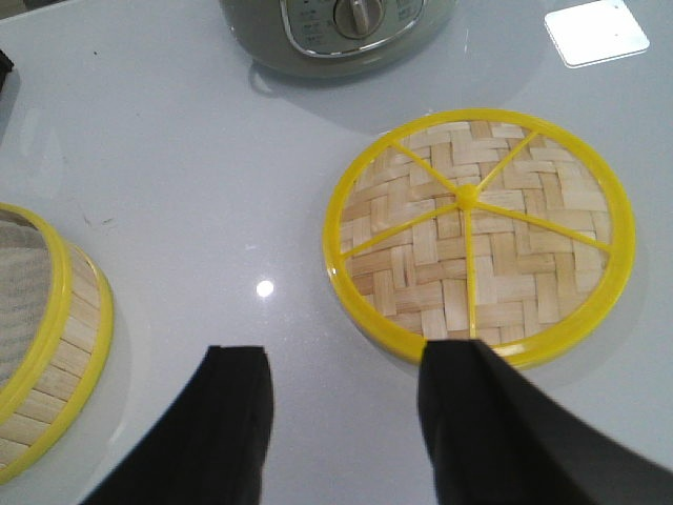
<question>What depth would a depth sensor at the camera report for point 580,160? Answer in centimeters. Leave out the unit.</question>
<answer>38.9</answer>
<question>distance camera point 215,395
Answer in centimeters. Leave out the unit.</question>
<answer>8.9</answer>
<question>Please tell me the depth of the grey-green pot at 337,26 as seen from the camera. Answer in centimeters. Leave out the unit.</question>
<answer>43.6</answer>
